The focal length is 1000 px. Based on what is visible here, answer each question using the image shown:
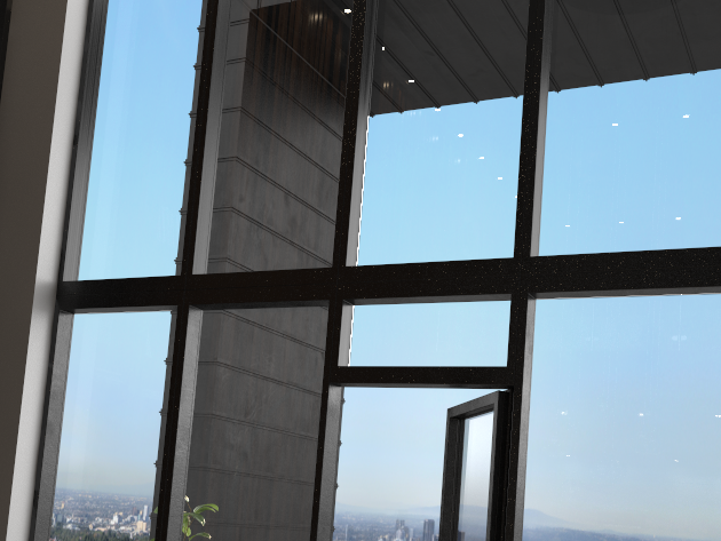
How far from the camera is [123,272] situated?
5.35 meters

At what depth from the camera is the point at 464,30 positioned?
190 inches

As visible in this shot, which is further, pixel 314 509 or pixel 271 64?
pixel 271 64

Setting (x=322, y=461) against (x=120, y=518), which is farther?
(x=120, y=518)

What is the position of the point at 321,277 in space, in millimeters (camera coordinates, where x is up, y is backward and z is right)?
(-35, -4695, -185)

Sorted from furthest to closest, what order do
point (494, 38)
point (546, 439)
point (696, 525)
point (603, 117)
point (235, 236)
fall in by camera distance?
point (235, 236) → point (494, 38) → point (603, 117) → point (546, 439) → point (696, 525)

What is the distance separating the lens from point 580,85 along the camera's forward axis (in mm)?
4511

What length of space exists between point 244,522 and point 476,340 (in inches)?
55.2

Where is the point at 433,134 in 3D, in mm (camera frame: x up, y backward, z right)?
(613, -4754, 327)

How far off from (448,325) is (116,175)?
7.10 feet

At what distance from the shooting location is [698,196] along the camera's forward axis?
4.17m

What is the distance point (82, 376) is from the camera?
208 inches

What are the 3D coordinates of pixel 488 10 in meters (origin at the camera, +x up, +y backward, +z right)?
(1.16, -4.80, 0.57)

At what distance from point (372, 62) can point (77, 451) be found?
2503 mm

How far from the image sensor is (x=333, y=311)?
4.62 metres

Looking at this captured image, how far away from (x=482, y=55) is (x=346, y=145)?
0.73 metres

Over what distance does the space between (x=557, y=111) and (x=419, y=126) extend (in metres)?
0.64

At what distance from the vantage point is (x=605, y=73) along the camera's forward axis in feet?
14.7

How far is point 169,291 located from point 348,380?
1138mm

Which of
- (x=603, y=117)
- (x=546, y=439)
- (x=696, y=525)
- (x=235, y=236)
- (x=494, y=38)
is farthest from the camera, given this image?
(x=235, y=236)

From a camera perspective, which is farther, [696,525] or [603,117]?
[603,117]

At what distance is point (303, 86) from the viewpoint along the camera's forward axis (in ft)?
16.9

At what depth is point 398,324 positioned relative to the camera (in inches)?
180
